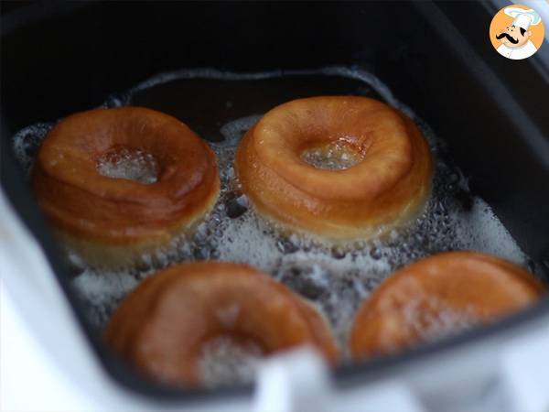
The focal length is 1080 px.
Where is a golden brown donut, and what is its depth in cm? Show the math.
Location: (209, 316)
Edge pixels: (107, 327), (316, 310)
Size in pixels = sqrt((316 - 107)^2 + (327 - 310)^2) = 210 px
True size: about 8.3 cm
Depth = focal length * true size / size in pixels = 1080 * 8.3 / 210 = 42.7 cm
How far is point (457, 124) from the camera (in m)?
0.541
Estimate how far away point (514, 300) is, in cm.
43.7
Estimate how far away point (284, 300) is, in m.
0.435
